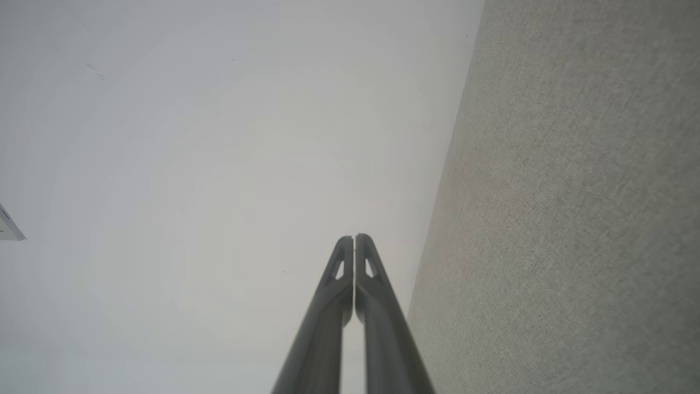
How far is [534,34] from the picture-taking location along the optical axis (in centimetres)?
19.2

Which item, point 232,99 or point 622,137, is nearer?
point 622,137

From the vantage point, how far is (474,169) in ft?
0.916

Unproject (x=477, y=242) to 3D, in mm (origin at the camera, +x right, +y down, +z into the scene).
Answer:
(127, 45, 265)

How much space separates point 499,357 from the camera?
22.3cm

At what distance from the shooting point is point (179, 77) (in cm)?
40.7

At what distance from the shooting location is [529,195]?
0.193 meters

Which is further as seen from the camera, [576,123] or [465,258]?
[465,258]

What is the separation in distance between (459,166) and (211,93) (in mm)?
387

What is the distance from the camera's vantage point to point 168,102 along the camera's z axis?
0.424 metres

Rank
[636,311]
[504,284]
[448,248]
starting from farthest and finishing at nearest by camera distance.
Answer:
[448,248]
[504,284]
[636,311]

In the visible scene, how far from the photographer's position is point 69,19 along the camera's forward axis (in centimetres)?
38.0

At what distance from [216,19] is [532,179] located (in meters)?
0.454

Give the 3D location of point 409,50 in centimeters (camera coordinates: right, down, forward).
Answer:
(10.2, -24.6, 45.0)

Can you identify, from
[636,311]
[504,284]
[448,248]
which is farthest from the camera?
[448,248]

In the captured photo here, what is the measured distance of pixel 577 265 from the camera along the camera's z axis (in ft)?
0.494

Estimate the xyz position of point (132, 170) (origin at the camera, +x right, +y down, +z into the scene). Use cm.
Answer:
(-39.5, -4.7, 47.8)

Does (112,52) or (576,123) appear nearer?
(576,123)

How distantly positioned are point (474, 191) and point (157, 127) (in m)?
0.494

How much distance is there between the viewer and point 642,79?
11.6cm

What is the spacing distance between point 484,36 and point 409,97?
200 mm

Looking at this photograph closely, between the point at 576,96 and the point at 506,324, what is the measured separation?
17.4 centimetres
